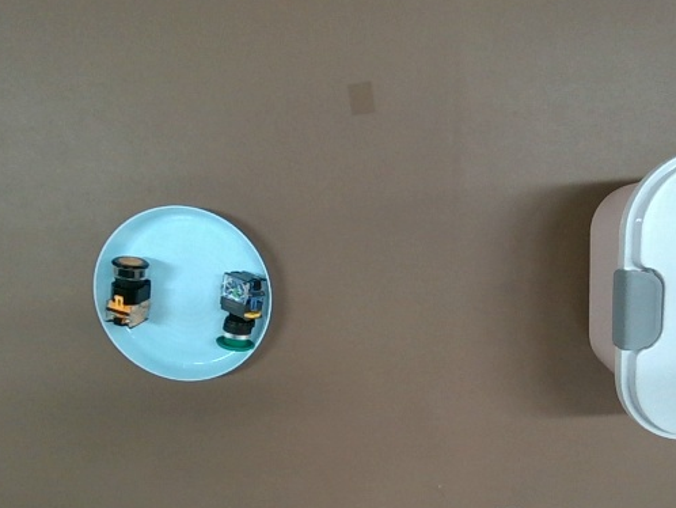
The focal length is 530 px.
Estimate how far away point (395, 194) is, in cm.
54.5
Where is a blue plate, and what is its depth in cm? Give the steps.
Location: (190, 245)
Endpoints: (182, 207), (182, 379)
Size in pixels = 379 - 207 = 172 px
Physical size ≈ 18.4 cm
Distance from the camera = focal length · physical size / size in pixels = 530 · 18.4 / 172 = 56.7 cm
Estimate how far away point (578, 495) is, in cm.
62.1
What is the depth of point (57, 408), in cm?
59.5
